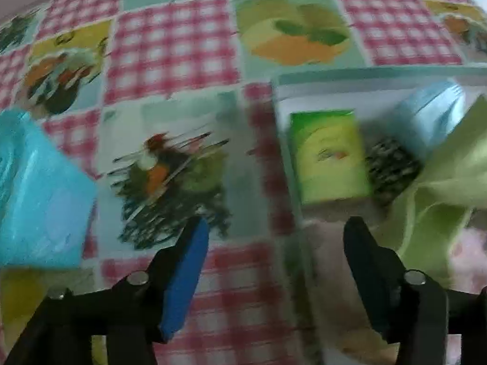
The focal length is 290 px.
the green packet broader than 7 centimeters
nope
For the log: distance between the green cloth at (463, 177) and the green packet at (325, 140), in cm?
8.9 centimeters
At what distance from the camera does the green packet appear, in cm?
18.3 centimeters
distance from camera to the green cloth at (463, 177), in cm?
13.5 centimeters
